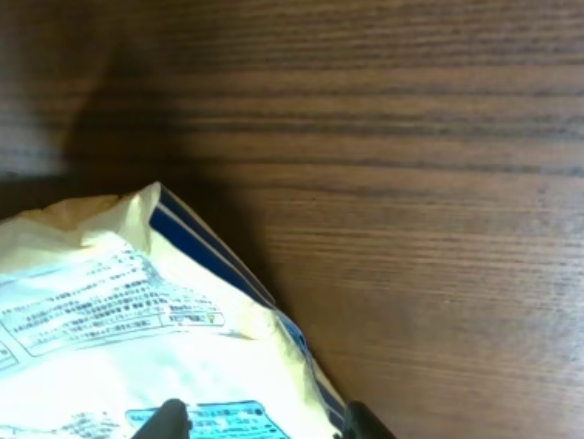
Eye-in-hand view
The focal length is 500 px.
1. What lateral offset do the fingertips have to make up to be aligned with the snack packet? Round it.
Left by 0.06m
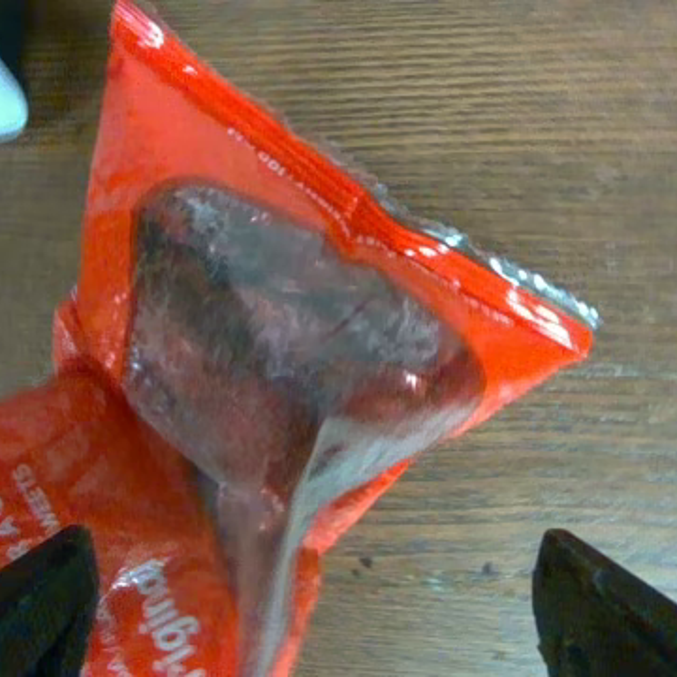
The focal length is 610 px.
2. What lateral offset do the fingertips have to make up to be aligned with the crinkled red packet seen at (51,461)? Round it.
Left by 0.05m
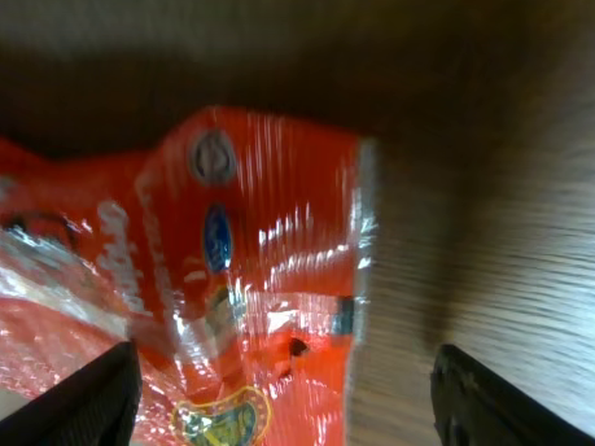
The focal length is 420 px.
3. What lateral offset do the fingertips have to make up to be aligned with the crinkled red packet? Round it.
Left by 0.02m
